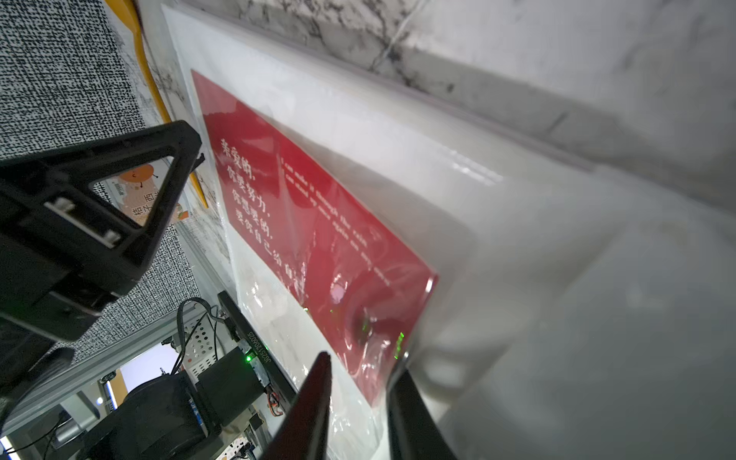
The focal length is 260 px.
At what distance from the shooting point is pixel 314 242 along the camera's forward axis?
0.344 ft

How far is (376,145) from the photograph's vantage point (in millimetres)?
67

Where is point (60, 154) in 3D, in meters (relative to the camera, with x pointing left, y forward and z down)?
(0.129, 0.111, -0.028)

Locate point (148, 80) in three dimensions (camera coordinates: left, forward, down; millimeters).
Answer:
(166, 203, -105)

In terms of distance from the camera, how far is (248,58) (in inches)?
3.43

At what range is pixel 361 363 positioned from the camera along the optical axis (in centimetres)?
11.2

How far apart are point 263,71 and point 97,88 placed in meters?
0.409

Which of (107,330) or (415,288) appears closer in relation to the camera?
(415,288)

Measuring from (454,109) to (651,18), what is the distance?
0.029 meters

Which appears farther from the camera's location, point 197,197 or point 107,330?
point 107,330

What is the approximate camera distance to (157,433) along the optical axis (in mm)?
240

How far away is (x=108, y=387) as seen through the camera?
1.790ft

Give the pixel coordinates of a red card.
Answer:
(311, 222)

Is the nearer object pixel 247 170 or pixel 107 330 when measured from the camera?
pixel 247 170

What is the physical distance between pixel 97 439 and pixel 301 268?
28.6 centimetres

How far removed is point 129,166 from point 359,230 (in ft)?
0.426

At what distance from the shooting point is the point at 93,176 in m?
0.121

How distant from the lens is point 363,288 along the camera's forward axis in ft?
0.310
